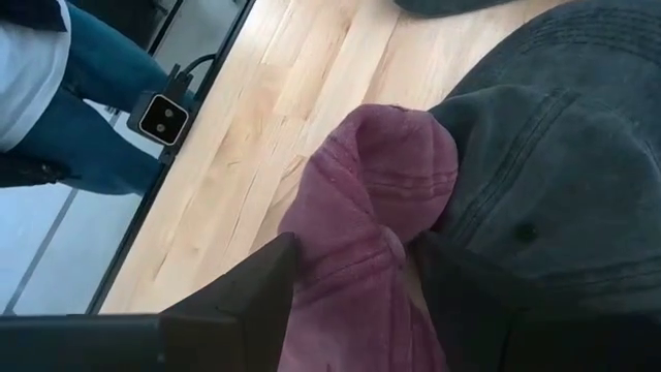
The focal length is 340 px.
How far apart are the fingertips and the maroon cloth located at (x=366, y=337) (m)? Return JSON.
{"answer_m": 0.029}
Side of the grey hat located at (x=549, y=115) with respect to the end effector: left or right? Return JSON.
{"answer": "right"}
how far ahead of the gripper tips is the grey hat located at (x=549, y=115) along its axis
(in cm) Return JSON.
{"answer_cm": 7.2}
